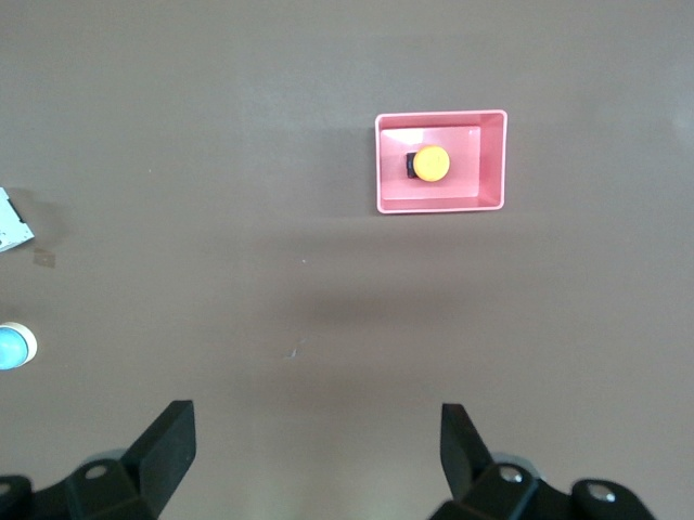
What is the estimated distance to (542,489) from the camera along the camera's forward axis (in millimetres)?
104

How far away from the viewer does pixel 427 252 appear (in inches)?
22.15

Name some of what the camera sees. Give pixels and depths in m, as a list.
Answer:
- pink bin (495, 163): 0.490 m

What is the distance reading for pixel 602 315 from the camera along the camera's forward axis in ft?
1.90

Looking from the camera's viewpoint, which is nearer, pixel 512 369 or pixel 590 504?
pixel 590 504

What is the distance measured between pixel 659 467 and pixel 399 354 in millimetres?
436

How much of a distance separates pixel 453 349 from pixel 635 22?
0.47 m

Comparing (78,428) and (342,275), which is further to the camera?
(78,428)

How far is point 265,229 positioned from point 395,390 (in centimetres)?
29.3

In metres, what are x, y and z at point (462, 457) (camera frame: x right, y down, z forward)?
(0.032, 0.056, 0.119)

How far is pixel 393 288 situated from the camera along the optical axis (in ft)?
1.88

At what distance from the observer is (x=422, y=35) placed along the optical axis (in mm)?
507

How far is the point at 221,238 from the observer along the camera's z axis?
560 mm

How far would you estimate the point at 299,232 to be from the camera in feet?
1.83

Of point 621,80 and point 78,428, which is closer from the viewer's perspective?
point 621,80

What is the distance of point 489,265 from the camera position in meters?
0.56

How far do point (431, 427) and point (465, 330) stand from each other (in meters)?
0.16

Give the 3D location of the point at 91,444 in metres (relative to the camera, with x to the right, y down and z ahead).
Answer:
(-0.389, 0.276, 0.626)
